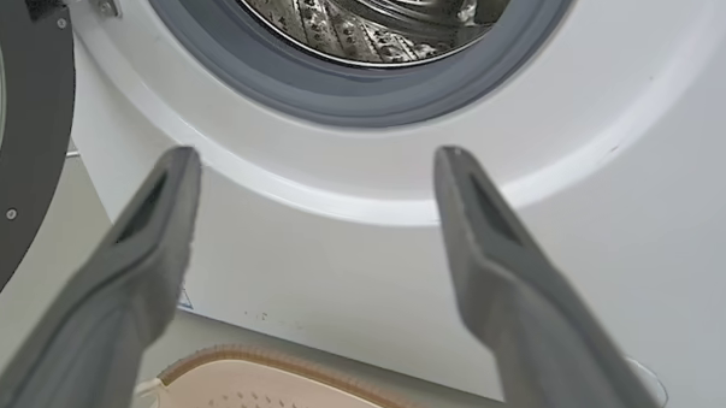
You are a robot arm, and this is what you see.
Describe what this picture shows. A gripper with two grey fingers is in front of an open white front-loading washing machine, with part of a light pinkish basket with a brown rim below it.
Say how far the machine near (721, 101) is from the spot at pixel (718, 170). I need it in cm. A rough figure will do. About 5 centimetres
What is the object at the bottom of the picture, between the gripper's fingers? It is a light pinkish basket with small holes and a brown rim.
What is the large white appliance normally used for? Washing clothes
